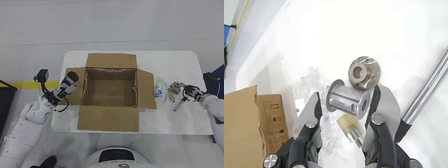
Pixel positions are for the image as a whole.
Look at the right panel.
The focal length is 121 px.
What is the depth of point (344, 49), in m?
0.229
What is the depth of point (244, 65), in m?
0.600
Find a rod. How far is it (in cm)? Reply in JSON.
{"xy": [430, 87], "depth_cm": 14.5}
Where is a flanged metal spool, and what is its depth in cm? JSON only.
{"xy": [345, 102], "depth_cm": 17.1}
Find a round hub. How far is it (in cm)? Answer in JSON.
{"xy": [364, 72], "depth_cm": 17.5}
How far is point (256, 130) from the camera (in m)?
0.230
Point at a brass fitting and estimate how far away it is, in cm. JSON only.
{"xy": [351, 129], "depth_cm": 20.2}
